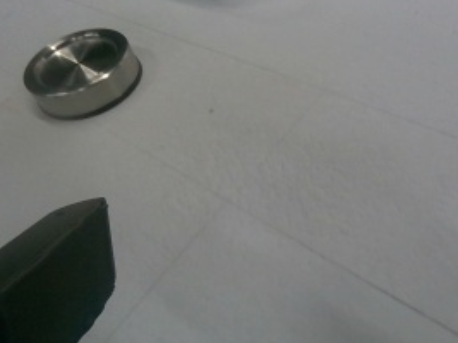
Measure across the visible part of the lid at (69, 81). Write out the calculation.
Real size: about 6.8 cm
Edge pixels: (35, 100), (131, 48)
Size in pixels = sqrt((131 - 35)^2 + (100 - 48)^2) = 109 px
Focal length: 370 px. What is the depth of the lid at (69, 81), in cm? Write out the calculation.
Distance = focal length * real size / size in pixels = 370 * 6.8 / 109 = 23.1 cm
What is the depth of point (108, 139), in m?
0.224
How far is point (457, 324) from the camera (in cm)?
14.0
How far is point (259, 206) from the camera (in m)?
0.182
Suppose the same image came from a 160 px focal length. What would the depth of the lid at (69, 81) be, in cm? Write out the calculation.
Distance = focal length * real size / size in pixels = 160 * 6.8 / 109 = 10.0 cm
